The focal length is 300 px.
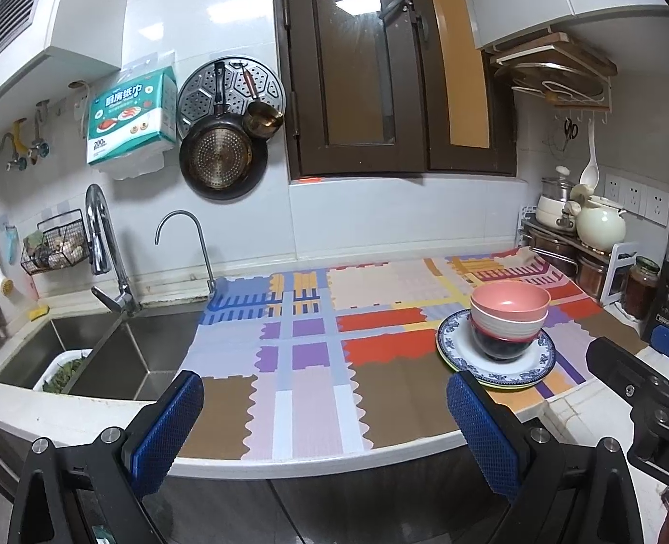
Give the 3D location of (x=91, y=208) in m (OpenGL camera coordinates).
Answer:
(-0.481, 0.136, -0.435)

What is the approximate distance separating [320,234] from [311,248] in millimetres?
45

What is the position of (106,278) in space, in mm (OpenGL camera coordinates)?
(-719, -9, -733)

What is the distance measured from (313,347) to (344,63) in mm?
711

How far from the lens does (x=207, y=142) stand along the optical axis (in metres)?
0.610

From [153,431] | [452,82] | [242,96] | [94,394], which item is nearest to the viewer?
[153,431]

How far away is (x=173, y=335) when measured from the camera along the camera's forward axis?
2.267 ft

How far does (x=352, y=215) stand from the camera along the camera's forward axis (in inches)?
30.43

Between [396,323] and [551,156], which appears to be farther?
[551,156]

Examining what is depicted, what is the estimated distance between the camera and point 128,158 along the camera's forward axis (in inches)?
20.88

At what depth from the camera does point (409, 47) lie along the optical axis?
1.899 feet

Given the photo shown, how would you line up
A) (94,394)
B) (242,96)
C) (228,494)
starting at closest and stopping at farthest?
(228,494) → (94,394) → (242,96)

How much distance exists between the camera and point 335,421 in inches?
13.77

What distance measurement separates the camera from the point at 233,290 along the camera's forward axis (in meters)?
0.737

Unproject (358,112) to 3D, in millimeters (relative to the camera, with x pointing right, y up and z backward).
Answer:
(67, 431, -715)

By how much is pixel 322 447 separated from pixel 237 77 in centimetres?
77.2

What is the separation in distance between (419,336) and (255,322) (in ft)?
1.071

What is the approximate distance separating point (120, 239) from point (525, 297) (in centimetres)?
98.4

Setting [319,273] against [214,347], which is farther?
[319,273]

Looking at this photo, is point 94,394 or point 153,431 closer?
point 153,431

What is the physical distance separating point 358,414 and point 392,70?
0.753 m

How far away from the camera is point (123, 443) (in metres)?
0.057

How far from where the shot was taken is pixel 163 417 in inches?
2.85
